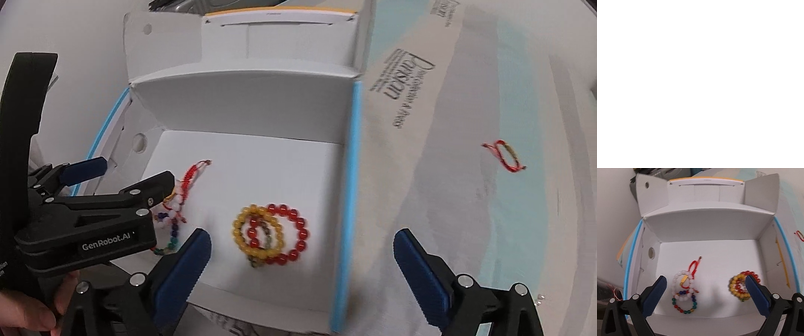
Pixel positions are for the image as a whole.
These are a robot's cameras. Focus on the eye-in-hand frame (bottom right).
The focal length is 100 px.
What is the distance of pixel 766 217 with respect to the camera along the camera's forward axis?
19.2 centimetres

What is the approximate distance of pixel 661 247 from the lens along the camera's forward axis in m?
0.292

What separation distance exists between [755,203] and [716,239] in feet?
0.665

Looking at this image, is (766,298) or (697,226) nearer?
(766,298)

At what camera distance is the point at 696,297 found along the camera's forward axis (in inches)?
8.86

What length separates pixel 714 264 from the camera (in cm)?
25.9

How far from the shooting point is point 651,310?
7.0 cm

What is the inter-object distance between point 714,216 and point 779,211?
1.456 ft

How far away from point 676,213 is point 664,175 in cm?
48.7

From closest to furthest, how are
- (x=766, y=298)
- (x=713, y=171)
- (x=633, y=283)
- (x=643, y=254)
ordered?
(x=766, y=298)
(x=633, y=283)
(x=643, y=254)
(x=713, y=171)

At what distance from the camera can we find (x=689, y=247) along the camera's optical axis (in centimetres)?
28.6

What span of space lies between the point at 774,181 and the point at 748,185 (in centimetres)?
18.1

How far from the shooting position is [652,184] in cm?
21.9

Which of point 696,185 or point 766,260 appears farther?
point 696,185

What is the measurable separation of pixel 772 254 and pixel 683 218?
0.242 meters

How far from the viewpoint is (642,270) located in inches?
7.79

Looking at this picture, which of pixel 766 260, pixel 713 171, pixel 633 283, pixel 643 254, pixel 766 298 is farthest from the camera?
pixel 713 171

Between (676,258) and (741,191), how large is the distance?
38.3cm

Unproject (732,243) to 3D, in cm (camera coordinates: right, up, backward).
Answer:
(9.6, 2.4, -28.2)

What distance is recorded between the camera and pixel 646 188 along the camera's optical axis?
0.190 metres

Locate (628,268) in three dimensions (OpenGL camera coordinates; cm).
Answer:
(-13.7, -3.2, -14.7)

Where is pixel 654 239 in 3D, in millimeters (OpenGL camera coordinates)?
(-134, 35, -262)
